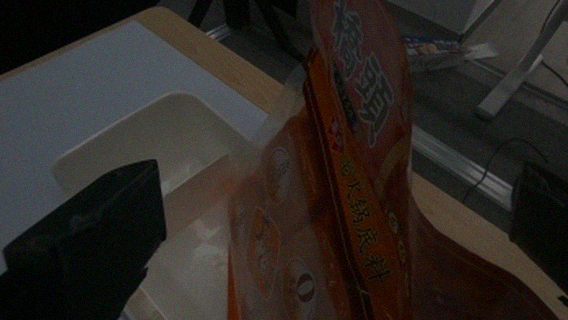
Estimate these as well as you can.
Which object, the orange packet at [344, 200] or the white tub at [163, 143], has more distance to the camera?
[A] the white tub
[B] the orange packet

[A]

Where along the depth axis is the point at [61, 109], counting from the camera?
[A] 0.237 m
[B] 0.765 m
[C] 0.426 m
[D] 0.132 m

[C]

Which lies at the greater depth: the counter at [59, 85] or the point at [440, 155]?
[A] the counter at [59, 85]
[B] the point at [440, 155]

[B]

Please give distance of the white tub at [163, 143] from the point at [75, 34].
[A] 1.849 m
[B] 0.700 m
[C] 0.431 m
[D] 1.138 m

[D]

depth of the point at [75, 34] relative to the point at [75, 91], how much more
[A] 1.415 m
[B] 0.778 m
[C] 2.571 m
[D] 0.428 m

[B]

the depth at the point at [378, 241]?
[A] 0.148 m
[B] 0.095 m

[A]

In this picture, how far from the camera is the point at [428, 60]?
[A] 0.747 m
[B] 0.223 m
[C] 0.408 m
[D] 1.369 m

[D]

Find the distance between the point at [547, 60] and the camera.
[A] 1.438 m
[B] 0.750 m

[A]

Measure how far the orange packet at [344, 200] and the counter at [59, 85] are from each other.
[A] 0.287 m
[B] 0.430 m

[B]

